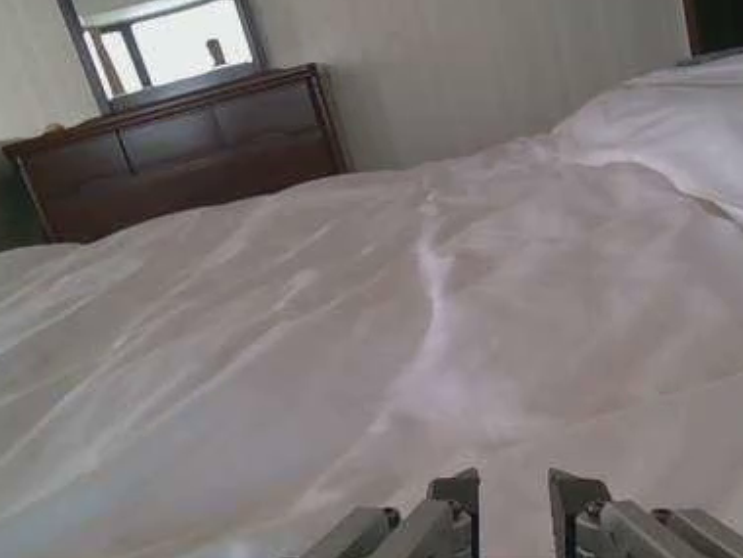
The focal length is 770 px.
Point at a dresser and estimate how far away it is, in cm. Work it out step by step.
Position in the image: (259, 136)
Edges: (31, 197), (331, 115)
Size in pixels = sqrt((331 - 31)^2 + (197 - 115)^2) = 311 px
Real size: about 111.7 cm
Depth = focal length * real size / size in pixels = 770 * 111.7 / 311 = 276.6 cm
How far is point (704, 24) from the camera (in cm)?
314.4
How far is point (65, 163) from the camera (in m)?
2.71
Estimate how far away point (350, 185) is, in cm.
129.2
